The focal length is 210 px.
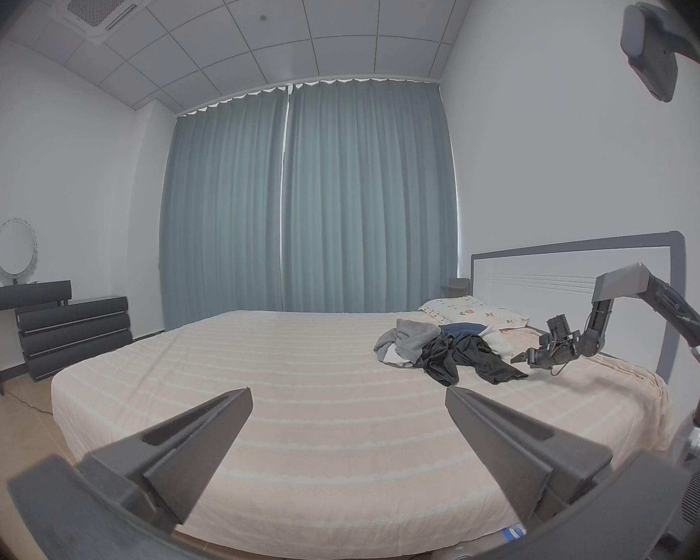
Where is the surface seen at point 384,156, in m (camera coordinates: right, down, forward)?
(0.331, -1.199, 1.882)

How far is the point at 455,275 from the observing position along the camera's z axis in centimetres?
194.6

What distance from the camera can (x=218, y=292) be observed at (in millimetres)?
1977

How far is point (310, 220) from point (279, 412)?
68.60 inches

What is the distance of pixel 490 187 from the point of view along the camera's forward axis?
1.303m

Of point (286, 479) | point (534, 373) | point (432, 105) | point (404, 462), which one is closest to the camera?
point (286, 479)

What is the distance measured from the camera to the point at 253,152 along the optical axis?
1.909m

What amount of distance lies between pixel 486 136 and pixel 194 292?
120.18 inches

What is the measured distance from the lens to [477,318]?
1000 mm

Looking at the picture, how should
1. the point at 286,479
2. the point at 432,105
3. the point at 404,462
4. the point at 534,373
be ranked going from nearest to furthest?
the point at 286,479 < the point at 404,462 < the point at 534,373 < the point at 432,105

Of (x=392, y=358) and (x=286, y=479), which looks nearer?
(x=286, y=479)

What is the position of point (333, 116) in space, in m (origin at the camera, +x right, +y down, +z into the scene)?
(-0.167, -1.697, 1.871)

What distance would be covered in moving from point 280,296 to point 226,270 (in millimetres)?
646

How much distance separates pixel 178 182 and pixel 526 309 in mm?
3425

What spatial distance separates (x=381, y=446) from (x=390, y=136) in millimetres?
2353

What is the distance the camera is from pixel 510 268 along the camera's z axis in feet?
3.639

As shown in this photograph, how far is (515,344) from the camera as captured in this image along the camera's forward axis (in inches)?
30.53

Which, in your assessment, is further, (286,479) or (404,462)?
(404,462)

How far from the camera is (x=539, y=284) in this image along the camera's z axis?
0.861 meters

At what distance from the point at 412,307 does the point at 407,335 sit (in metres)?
1.289

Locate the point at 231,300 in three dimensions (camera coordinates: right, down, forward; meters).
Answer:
(-1.205, 0.201, 1.976)

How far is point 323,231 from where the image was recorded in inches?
75.96

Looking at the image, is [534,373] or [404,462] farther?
[534,373]
